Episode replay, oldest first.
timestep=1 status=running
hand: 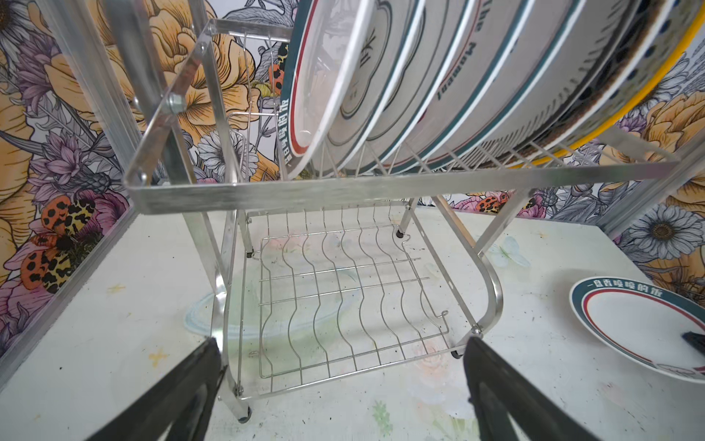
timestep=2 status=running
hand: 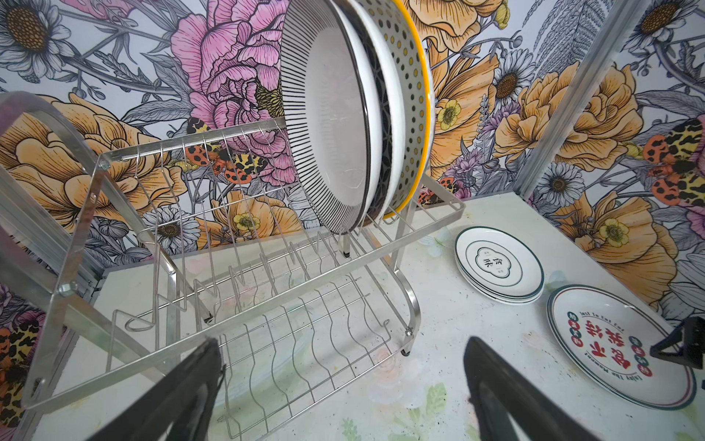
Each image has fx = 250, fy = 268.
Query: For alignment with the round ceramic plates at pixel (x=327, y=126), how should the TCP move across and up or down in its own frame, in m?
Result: Shift 0.02 meters left and 0.04 meters up.
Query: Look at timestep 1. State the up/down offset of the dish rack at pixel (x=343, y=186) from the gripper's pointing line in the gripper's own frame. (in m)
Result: About 0.05 meters up.
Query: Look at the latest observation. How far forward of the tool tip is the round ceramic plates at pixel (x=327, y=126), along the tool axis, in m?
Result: 0.25 meters forward.
